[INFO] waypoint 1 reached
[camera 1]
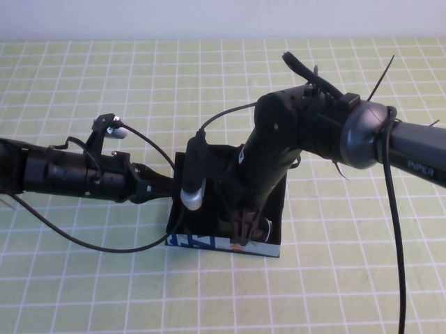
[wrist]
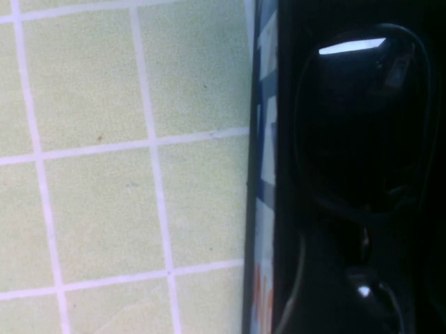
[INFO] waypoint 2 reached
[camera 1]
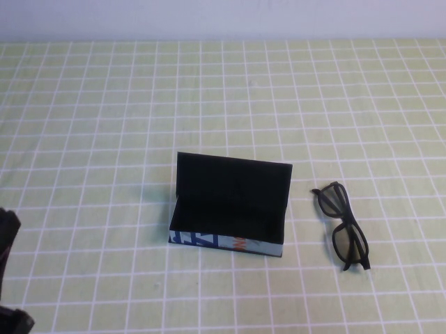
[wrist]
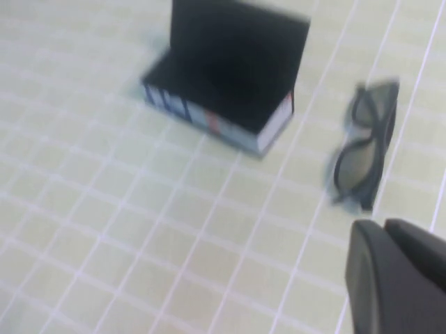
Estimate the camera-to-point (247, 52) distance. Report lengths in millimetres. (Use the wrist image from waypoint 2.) 436 mm
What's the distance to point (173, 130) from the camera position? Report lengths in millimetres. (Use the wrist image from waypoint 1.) 150 mm
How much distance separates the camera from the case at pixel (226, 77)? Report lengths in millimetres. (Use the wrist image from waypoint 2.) 462 mm
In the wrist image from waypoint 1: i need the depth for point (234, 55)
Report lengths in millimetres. 148 mm
